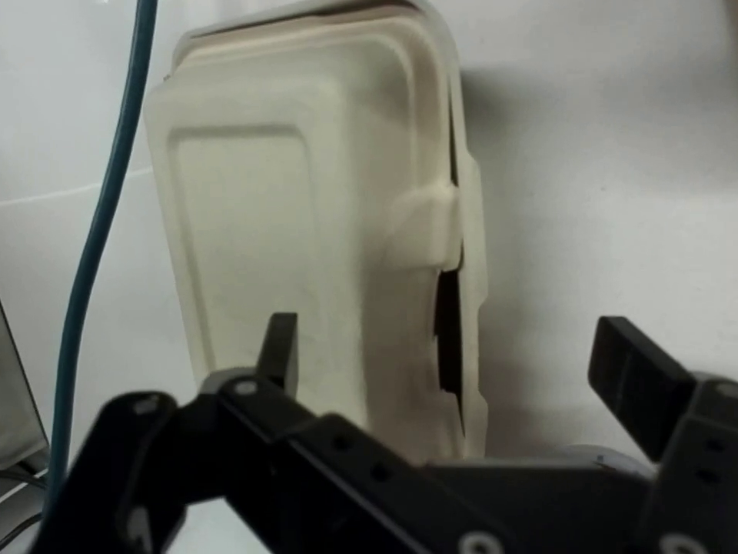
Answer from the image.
the box @ (x=248, y=230) depth from viewpoint ... 20.6 cm
real distance the box @ (x=248, y=230) to the counter @ (x=570, y=138) ... 11.9 cm
the point at (x=100, y=90)–the point at (x=670, y=246) distance ... 36.2 cm
farther from lens, the point at (x=2, y=408) or the point at (x=541, y=81) ... the point at (x=2, y=408)
Euclidean the point at (x=432, y=114)–the point at (x=541, y=81) ... 4.7 cm
